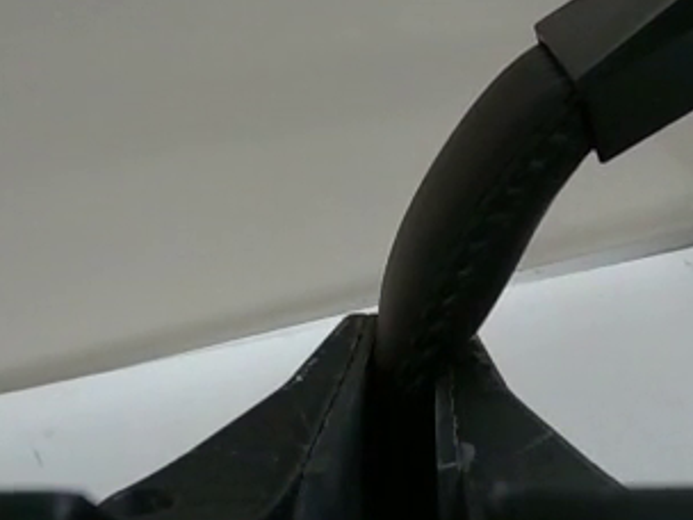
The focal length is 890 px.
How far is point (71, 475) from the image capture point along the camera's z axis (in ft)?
2.335

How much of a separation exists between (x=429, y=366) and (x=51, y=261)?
2.016 feet

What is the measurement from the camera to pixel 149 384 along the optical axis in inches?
30.58

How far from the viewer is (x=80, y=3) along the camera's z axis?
54.1 centimetres

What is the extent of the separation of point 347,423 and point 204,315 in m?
0.709

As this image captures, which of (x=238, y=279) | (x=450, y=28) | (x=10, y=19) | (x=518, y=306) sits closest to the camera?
(x=10, y=19)

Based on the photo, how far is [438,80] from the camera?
27.41 inches

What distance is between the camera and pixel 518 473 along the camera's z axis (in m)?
0.082

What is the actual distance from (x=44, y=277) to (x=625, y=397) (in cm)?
52.3

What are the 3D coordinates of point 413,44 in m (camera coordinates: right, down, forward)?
(0.051, -0.160, 0.658)

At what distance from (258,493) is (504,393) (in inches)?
1.48

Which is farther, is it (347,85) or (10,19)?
(347,85)

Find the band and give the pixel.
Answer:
(486, 206)

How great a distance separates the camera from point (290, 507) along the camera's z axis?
0.075 meters

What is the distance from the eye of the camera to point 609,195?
0.912 metres

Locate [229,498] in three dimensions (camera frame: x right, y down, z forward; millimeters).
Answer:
(-10, 20, 78)

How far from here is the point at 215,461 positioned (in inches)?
3.53
